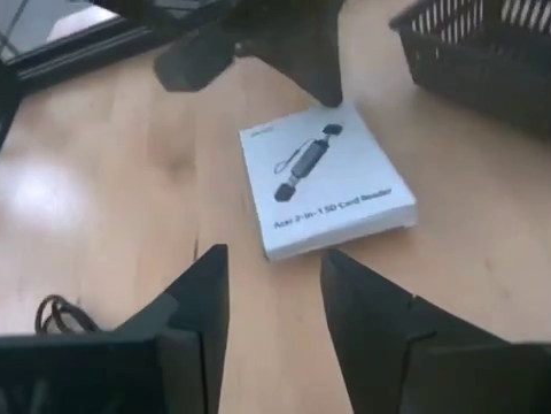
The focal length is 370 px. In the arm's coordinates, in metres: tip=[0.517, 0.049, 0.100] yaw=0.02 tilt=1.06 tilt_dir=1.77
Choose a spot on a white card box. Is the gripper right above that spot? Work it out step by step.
White card box: at (330, 175)
Spot straight below the gripper: (339, 368)
Offset right in the picture ≈ 0.013 m (measured in the arm's xy plane; from this camera angle, the point appears left of the landing spot)
Offset up in the picture ≈ 0.106 m
Picture right, in the arm's axes = (cos(yaw), sin(yaw)) = (cos(0.02), sin(0.02)) = (1.000, 0.020)
Picture up, in the arm's axes = (-sin(yaw), cos(yaw)) = (-0.020, 1.000)
Move = offset right × picture right + offset up × picture up = 0.013 × (1.000, 0.020) + 0.106 × (-0.020, 1.000) = (0.011, 0.106) m
New position = tip + move = (0.517, 0.049) + (0.011, 0.106) = (0.528, 0.155) m
Length of the move = √(0.011² + 0.106²) = 0.107 m
Lined up (within 0.02 m)? 0.107 ≥ 0.02, so no
